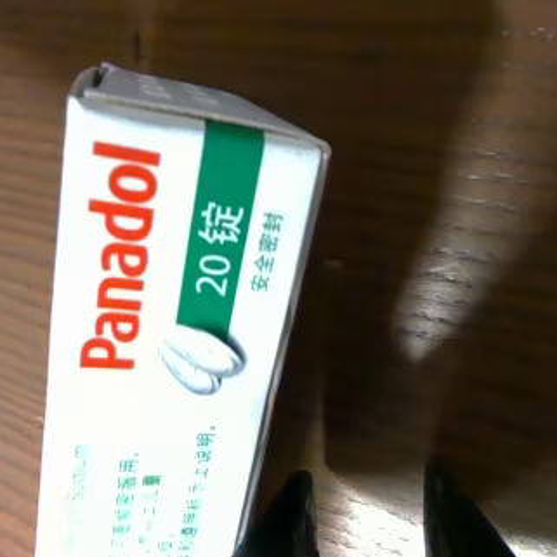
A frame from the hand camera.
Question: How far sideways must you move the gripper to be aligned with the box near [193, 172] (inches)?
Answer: left 0.7

